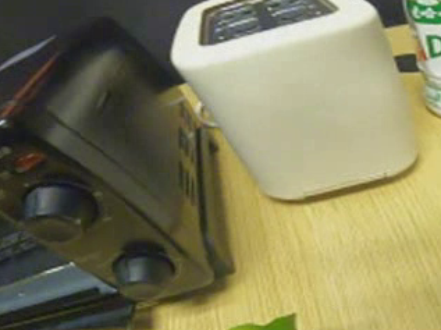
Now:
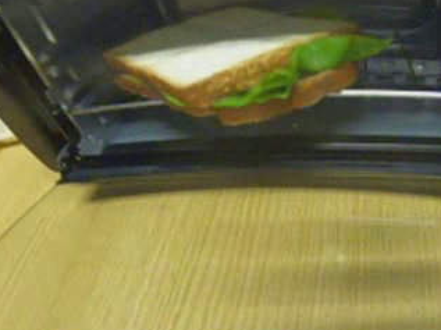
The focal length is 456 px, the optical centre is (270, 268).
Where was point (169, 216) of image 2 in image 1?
out of view
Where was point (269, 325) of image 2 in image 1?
out of view
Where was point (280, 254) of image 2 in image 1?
out of view
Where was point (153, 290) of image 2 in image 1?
out of view
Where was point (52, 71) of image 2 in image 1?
out of view
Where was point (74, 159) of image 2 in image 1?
out of view
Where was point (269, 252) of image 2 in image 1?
out of view
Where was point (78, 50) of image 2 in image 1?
out of view
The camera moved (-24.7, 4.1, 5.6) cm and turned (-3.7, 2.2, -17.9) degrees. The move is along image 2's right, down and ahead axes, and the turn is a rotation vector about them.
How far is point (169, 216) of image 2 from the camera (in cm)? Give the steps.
Match in image 1: out of view, so can't triangulate
Depth by eye: about 31.3 cm
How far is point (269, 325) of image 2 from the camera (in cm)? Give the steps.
Match in image 1: out of view, so can't triangulate
Depth by eye: about 24.9 cm
